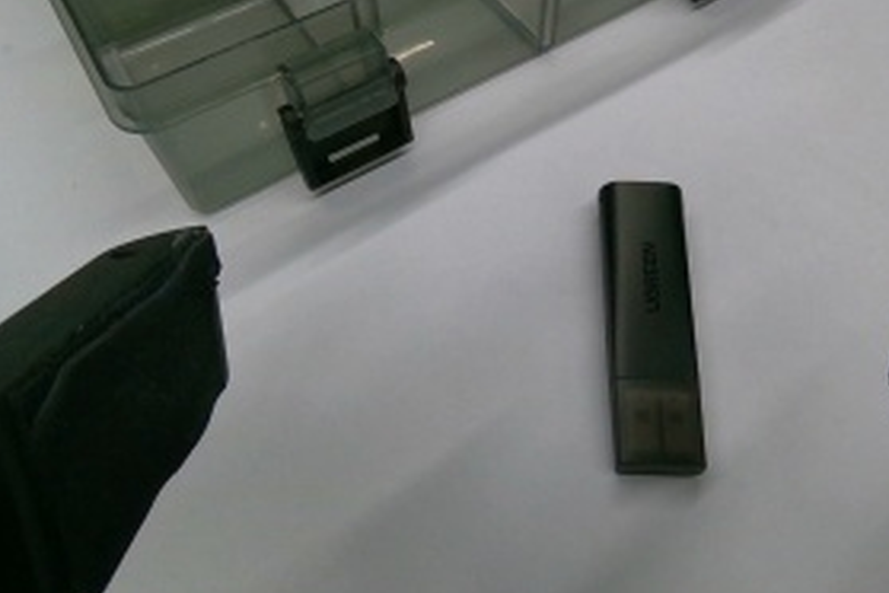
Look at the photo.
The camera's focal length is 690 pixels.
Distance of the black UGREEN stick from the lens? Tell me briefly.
Somewhere near 138 mm.
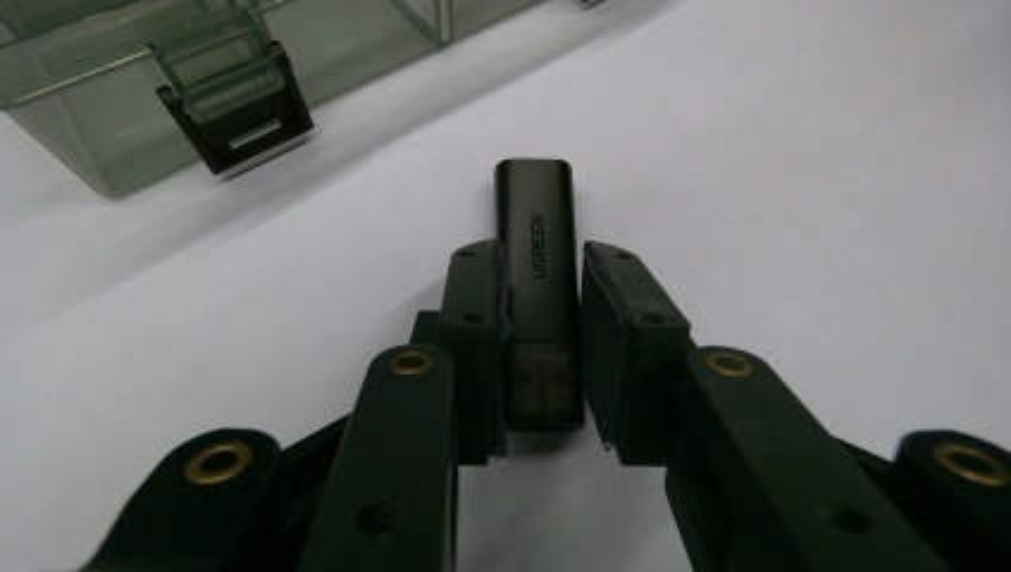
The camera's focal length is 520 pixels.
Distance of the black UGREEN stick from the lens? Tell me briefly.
Somewhere near 91 mm.
